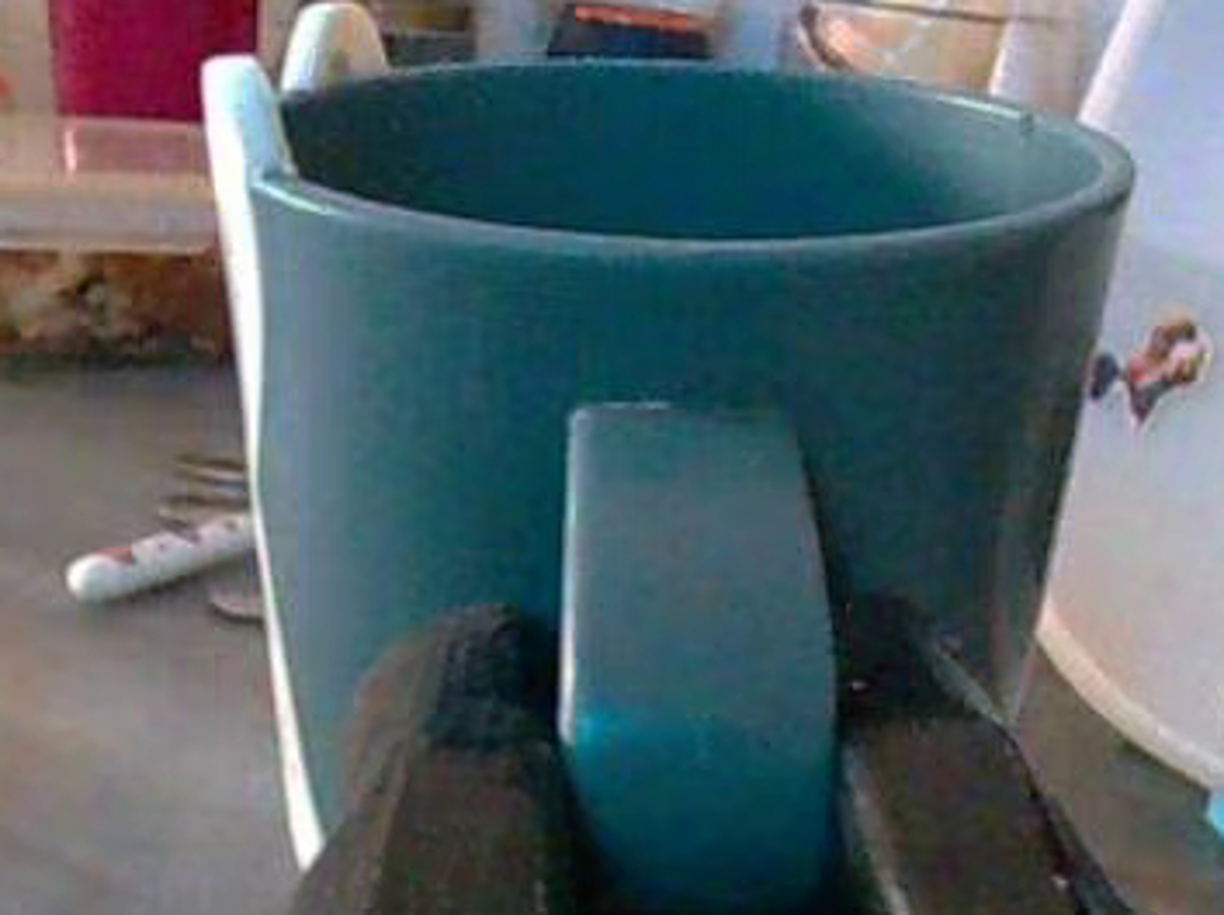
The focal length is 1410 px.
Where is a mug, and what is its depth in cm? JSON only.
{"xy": [809, 289], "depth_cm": 9.2}
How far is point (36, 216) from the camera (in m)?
0.494
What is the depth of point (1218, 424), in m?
0.296
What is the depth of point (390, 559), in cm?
10.9
